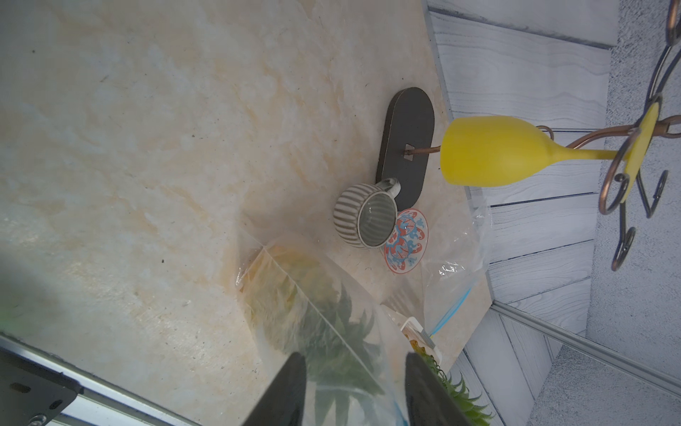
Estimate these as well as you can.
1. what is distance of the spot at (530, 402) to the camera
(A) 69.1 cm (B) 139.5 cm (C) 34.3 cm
(A) 69.1 cm
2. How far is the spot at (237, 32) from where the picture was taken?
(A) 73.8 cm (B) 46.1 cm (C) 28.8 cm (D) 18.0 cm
(C) 28.8 cm
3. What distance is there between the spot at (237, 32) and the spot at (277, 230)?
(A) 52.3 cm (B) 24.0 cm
(B) 24.0 cm
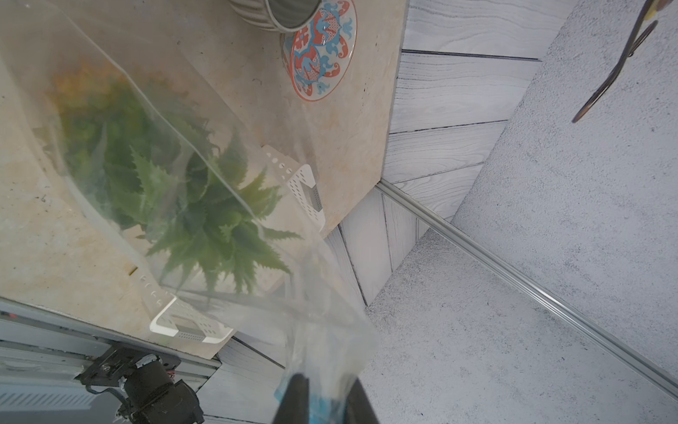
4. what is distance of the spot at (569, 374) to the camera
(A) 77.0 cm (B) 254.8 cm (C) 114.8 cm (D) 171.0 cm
(A) 77.0 cm
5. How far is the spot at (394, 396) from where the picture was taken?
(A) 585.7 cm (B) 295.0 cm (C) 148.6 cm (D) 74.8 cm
(D) 74.8 cm
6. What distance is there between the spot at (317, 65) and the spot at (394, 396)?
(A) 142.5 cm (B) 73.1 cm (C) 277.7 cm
(B) 73.1 cm
